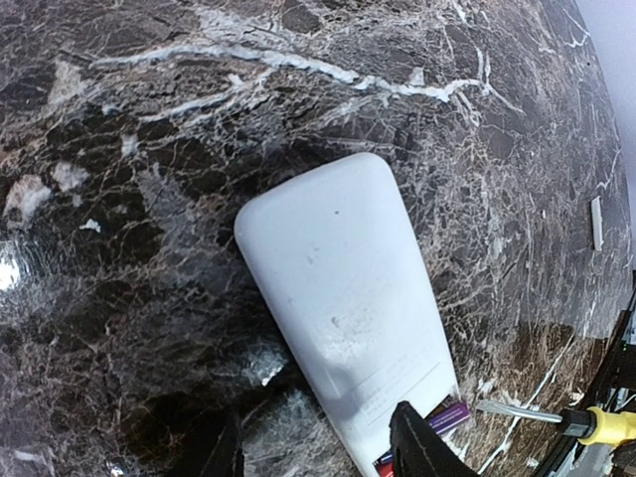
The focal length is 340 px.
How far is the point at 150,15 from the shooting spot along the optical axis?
0.086 m

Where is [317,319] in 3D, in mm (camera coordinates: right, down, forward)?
(2, 22, 94)

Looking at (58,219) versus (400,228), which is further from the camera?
(400,228)

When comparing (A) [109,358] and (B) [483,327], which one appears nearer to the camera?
(A) [109,358]

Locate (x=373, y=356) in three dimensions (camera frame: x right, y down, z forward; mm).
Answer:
(20, 37, 103)

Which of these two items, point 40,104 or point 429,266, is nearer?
point 40,104

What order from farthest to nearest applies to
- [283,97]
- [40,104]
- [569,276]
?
1. [569,276]
2. [283,97]
3. [40,104]

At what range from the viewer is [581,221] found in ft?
0.760

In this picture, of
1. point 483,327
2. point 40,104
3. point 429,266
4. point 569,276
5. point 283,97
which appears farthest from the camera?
point 569,276

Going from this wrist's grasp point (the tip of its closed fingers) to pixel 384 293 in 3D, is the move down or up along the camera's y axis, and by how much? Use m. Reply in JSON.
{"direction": "up", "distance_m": 0.037}

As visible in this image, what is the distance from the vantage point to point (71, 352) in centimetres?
7.9

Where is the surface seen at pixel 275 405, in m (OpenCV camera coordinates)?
(-0.012, 0.057, 0.108)

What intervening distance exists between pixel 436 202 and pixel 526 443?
22.5 cm

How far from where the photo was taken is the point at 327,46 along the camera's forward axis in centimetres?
11.5

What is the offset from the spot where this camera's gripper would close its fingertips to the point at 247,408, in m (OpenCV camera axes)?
(-0.023, 0.003, 0.011)

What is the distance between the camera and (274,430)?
0.353 feet

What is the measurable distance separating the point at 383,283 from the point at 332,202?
30mm

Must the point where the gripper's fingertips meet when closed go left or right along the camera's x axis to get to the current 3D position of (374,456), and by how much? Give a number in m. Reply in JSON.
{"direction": "right", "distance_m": 0.022}

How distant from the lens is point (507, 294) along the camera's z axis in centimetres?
16.9

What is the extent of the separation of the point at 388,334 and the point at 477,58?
0.530 feet

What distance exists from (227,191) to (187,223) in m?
0.015

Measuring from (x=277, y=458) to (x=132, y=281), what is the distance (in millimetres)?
81

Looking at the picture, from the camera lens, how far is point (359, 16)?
12.2cm

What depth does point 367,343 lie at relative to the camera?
0.102 meters

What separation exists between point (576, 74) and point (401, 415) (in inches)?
14.87

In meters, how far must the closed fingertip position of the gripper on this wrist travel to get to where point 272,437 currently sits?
0.027

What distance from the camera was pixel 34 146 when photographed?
7.3 cm
